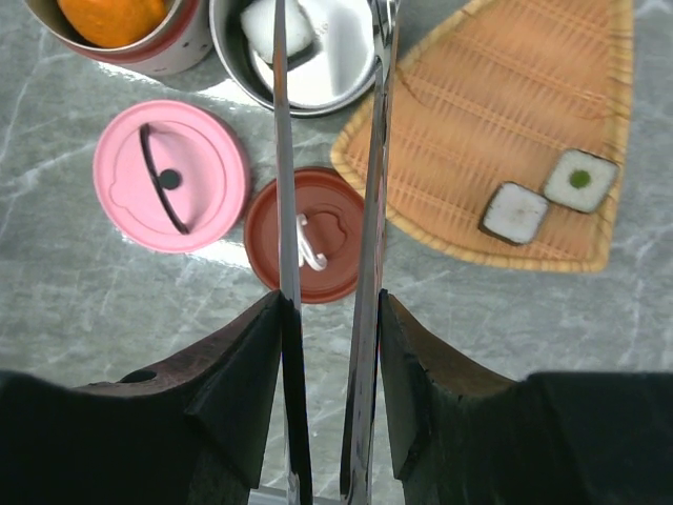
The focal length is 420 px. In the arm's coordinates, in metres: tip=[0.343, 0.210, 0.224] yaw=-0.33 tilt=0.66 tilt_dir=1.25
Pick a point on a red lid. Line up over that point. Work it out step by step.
Red lid: pixel (330, 204)
Spot straight below the gripper: (342, 220)
Error right in the image ≈ -0.010 m
Error up in the image ≈ 0.014 m
Image right, in the arm's axes = (cos(yaw), sin(yaw)) = (cos(-0.33), sin(-0.33)) = (0.946, -0.324)
Image up, in the arm's axes = (-sin(yaw), cos(yaw)) = (0.324, 0.946)
Move = error right * image right + error up * image up = -0.010 * (0.946, -0.324) + 0.014 * (0.324, 0.946) = (-0.005, 0.016) m
Target = tip + move = (0.343, 0.210) + (-0.005, 0.016) = (0.338, 0.226) m
Distance to move = sqrt((-0.005)^2 + 0.016^2) = 0.017 m
Lined up before the move (within 0.02 m)? 0.017 < 0.02, so yes
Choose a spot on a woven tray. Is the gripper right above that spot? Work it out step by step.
Woven tray: pixel (515, 83)
Spot straight below the gripper: (342, 220)
Error right in the image ≈ 0.134 m
Error up in the image ≈ 0.106 m
Image right, in the arm's axes = (cos(yaw), sin(yaw)) = (cos(-0.33), sin(-0.33)) = (0.946, -0.324)
Image up, in the arm's axes = (-sin(yaw), cos(yaw)) = (0.324, 0.946)
Move = error right * image right + error up * image up = 0.134 * (0.946, -0.324) + 0.106 * (0.324, 0.946) = (0.161, 0.057) m
Target = tip + move = (0.343, 0.210) + (0.161, 0.057) = (0.504, 0.267) m
Distance to move = sqrt(0.161^2 + 0.057^2) = 0.171 m
Lined up (within 0.02 m)? 0.171 >= 0.02, so no
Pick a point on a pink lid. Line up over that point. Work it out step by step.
Pink lid: pixel (192, 144)
Spot straight below the gripper: (342, 220)
Error right in the image ≈ -0.117 m
Error up in the image ≈ 0.061 m
Image right, in the arm's axes = (cos(yaw), sin(yaw)) = (cos(-0.33), sin(-0.33)) = (0.946, -0.324)
Image up, in the arm's axes = (-sin(yaw), cos(yaw)) = (0.324, 0.946)
Move = error right * image right + error up * image up = -0.117 * (0.946, -0.324) + 0.061 * (0.324, 0.946) = (-0.091, 0.096) m
Target = tip + move = (0.343, 0.210) + (-0.091, 0.096) = (0.252, 0.306) m
Distance to move = sqrt((-0.091)^2 + 0.096^2) = 0.132 m
Lined up before the move (within 0.02 m)? 0.132 >= 0.02, so no
